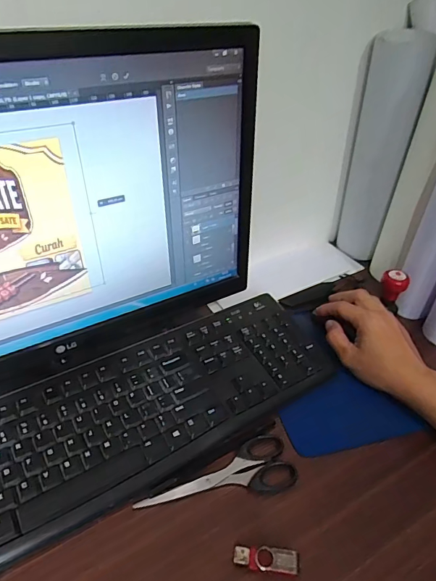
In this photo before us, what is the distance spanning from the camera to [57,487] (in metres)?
0.366

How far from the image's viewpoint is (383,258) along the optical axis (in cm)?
65.5

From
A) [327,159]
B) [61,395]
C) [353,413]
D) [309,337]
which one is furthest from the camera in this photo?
[327,159]

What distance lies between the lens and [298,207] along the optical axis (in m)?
0.670

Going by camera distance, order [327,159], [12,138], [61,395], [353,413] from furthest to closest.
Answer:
[327,159] → [353,413] → [61,395] → [12,138]

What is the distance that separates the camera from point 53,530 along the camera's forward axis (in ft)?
1.139

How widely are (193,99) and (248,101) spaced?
0.189 ft

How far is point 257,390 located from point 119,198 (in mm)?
249

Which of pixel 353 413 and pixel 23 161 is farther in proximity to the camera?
pixel 353 413

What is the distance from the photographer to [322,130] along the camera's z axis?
2.002ft

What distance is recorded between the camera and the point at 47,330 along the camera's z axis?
0.395 meters

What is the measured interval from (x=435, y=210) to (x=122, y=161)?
0.392 metres

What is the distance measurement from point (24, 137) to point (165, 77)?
0.118m

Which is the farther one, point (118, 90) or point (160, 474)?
point (160, 474)

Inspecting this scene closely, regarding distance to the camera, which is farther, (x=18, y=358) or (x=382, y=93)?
(x=382, y=93)

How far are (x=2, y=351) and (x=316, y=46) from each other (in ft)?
1.695

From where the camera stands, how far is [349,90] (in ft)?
1.873

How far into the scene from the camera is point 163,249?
1.365 feet

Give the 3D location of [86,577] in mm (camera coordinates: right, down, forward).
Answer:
(-106, 231, 327)

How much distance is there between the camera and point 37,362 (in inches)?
19.02

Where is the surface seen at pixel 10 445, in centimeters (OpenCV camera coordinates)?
(-19.5, 14.6, 38.5)

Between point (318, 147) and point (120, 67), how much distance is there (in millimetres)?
386

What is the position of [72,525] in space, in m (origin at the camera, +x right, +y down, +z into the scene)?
(-0.127, 0.204, 0.353)
